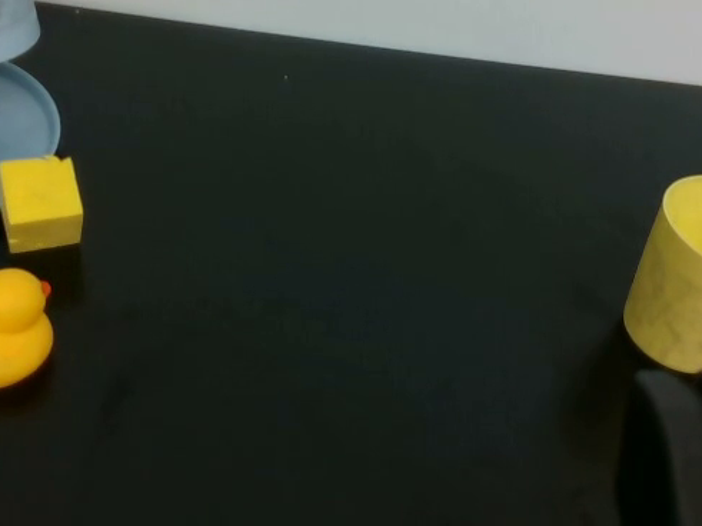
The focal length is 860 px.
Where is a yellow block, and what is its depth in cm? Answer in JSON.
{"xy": [39, 190], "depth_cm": 37.9}
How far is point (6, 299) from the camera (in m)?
0.327
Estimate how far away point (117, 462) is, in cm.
32.1
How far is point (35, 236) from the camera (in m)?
0.381
